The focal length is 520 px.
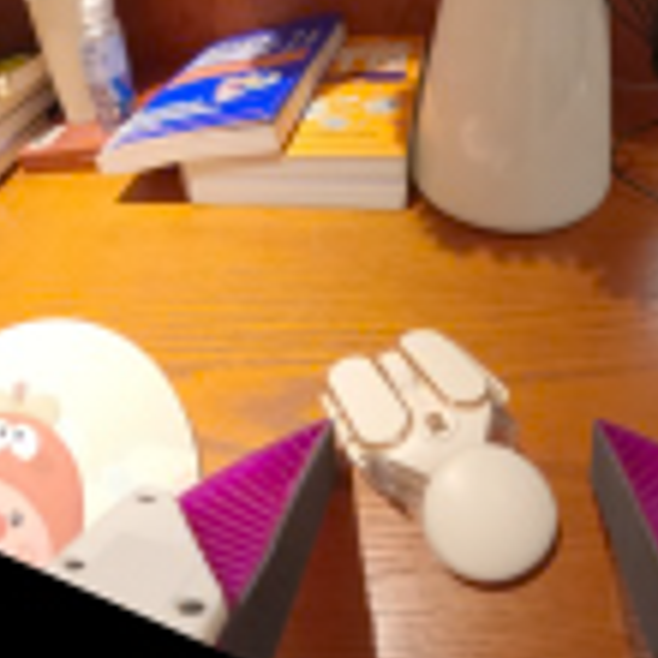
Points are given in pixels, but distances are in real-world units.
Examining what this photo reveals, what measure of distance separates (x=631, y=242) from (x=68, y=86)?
0.475 m

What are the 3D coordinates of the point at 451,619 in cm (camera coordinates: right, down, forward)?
(3.6, 10.6, 16.3)

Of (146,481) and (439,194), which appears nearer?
(146,481)

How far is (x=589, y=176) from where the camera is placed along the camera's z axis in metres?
0.263

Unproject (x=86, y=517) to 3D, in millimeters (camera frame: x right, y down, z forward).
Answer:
(-112, 88, 203)

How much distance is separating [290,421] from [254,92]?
0.218 m

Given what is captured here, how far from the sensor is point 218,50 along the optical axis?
42.7 cm

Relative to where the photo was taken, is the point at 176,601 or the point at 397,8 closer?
the point at 176,601

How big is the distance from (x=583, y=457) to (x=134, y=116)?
1.213ft

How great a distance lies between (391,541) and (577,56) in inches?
9.55

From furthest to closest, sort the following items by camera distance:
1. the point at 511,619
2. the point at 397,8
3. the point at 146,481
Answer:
the point at 397,8
the point at 146,481
the point at 511,619

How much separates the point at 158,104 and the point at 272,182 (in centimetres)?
12.9

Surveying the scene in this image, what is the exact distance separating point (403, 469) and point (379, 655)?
72mm

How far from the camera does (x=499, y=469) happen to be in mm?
164

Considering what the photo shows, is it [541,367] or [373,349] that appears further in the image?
[373,349]

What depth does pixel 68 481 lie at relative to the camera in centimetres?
21.6

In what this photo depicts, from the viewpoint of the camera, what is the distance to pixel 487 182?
26.7 cm

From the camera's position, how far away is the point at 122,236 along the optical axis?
1.115 feet

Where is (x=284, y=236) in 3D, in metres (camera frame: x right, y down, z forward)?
(-0.028, -0.055, 0.315)

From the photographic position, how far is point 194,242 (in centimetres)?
32.3

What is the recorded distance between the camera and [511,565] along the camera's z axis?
152 mm

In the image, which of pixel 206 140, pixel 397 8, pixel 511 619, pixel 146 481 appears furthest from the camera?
pixel 397 8

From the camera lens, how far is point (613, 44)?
368 mm
